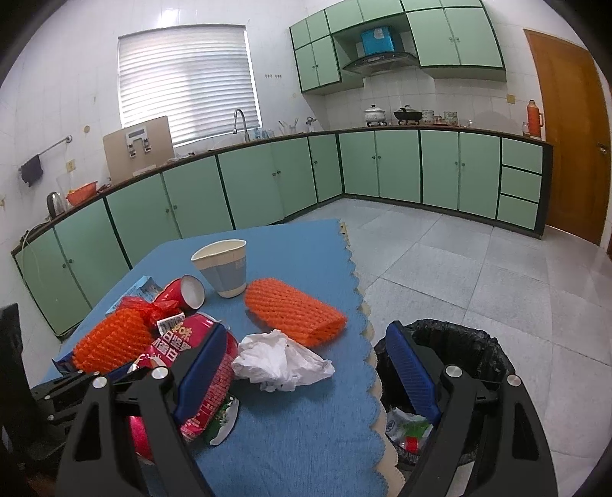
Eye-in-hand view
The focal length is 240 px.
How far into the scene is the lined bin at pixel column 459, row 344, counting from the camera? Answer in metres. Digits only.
0.437

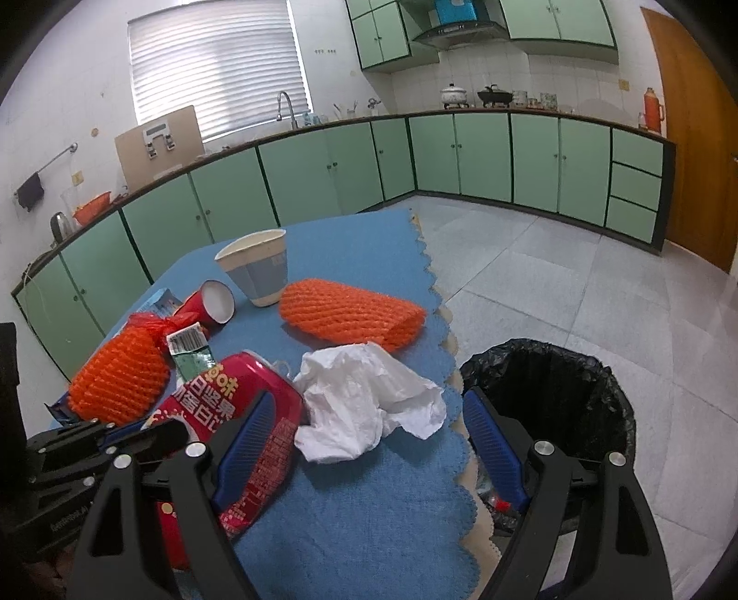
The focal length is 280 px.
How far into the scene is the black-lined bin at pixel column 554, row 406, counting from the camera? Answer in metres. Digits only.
0.443

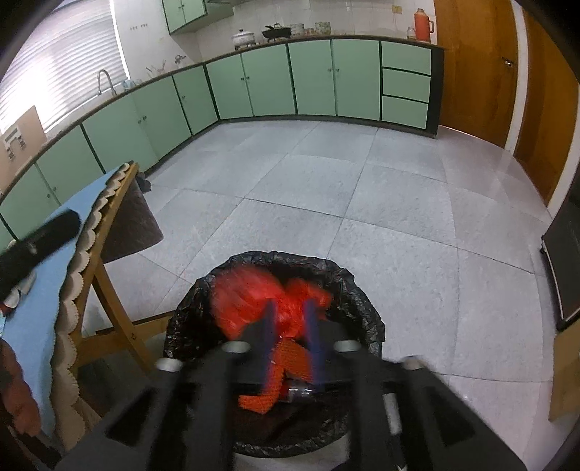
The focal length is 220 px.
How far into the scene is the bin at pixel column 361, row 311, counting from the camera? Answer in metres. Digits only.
0.312

